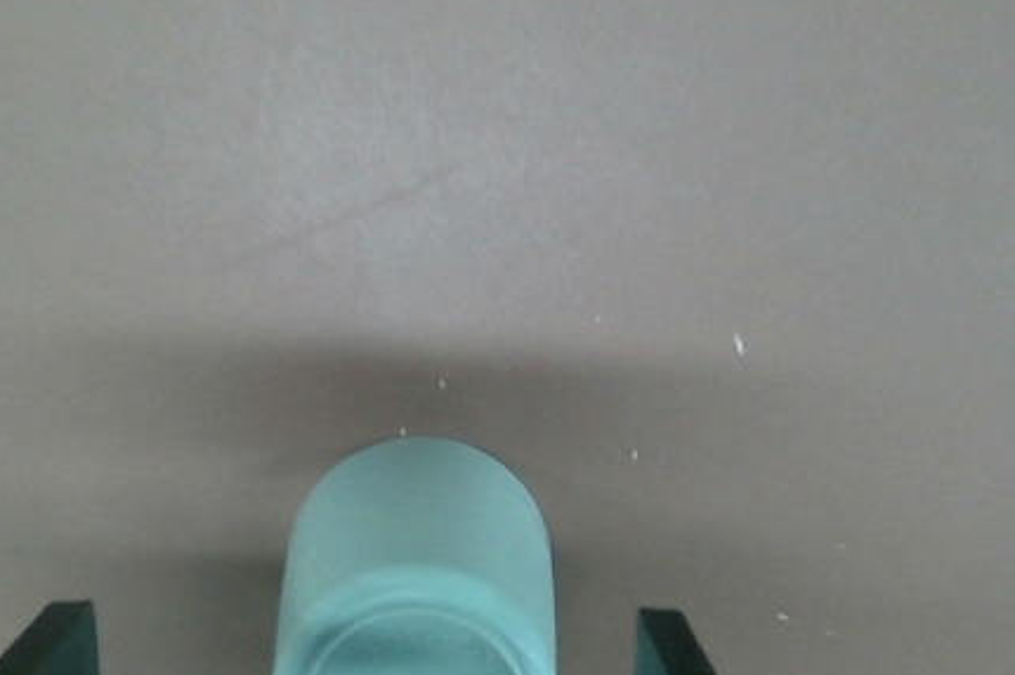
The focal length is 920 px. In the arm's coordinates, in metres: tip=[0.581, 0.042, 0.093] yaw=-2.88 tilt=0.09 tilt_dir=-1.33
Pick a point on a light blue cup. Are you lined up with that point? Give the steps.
Light blue cup: pixel (416, 624)
Going straight down, the gripper lands at: (379, 603)
Offset right in the picture ≈ 0.007 m
Offset up in the picture ≈ -0.004 m
Picture right, in the arm's axes = (cos(yaw), sin(yaw)) = (cos(-2.88), sin(-2.88)) = (-0.966, -0.259)
Picture up, in the arm's axes = (-sin(yaw), cos(yaw)) = (0.259, -0.966)
Move = offset right · picture right + offset up · picture up = 0.007 · (-0.966, -0.259) + (-0.004) · (0.259, -0.966) = (-0.008, 0.002) m
Goal = tip + move = (0.581, 0.042) + (-0.008, 0.002) = (0.573, 0.044) m
Length of the move = √((-0.008)² + 0.002²) = 0.008 m
Lined up (within 0.02 m)? 0.008 < 0.02, so yes
